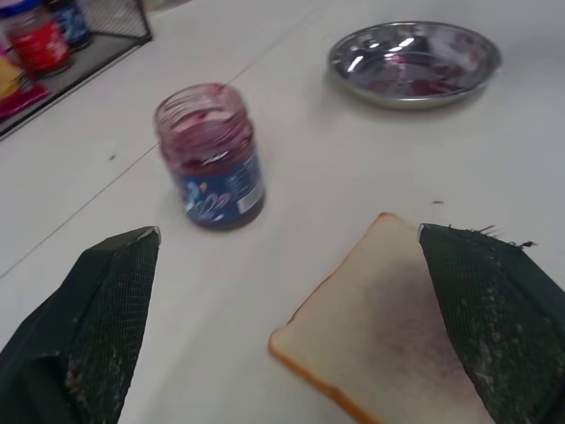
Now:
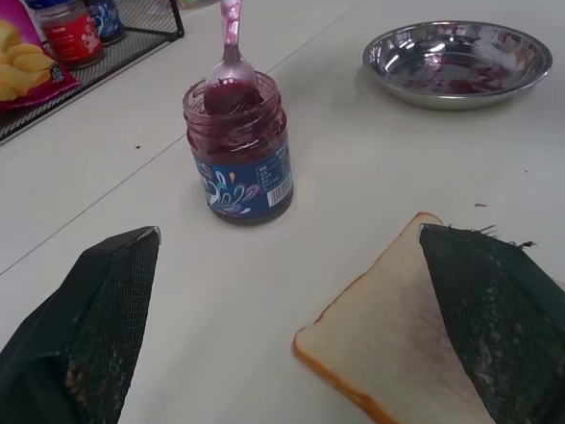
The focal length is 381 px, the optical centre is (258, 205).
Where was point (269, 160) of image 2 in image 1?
[239, 170]
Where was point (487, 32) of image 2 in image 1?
[443, 32]
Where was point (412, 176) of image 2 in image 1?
[376, 176]
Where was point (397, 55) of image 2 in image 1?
[360, 56]
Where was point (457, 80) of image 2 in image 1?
[418, 79]
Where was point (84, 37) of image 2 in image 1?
[51, 44]
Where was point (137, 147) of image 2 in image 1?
[111, 158]
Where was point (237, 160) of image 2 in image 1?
[209, 171]
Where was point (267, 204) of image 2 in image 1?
[238, 211]
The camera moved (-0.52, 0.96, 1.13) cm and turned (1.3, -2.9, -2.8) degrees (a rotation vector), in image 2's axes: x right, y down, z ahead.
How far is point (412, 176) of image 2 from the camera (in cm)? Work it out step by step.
Same point in image 1: (376, 176)
Lens distortion: small
Corrected for the turn = (376, 176) rotated by (-1.3, 2.9, 2.8) degrees = (398, 191)
Parallax in y = 191 - 176 = 15 px
Pixels from centre = 191 - 205 = -14 px
Depth = (focal length * move down - pixels from centre * move ahead) / parallax = (381 * 0.96 - (-14) * 1.13) / 15 = (365.76 - (-15.82)) / 15 = 381.58 / 15 = 25.4 cm
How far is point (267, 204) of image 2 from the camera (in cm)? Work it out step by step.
Same point in image 1: (238, 211)
Lens distortion: small
Corrected for the turn = (238, 211) rotated by (-1.3, 2.9, 2.8) degrees = (257, 219)
Parallax in y = 219 - 204 = 15 px
Pixels from centre = 219 - 205 = 14 px
Depth = (focal length * move down - pixels from centre * move ahead) / parallax = (381 * 0.96 - 14 * 1.13) / 15 = (365.76 - 15.82) / 15 = 349.94 / 15 = 23.3 cm
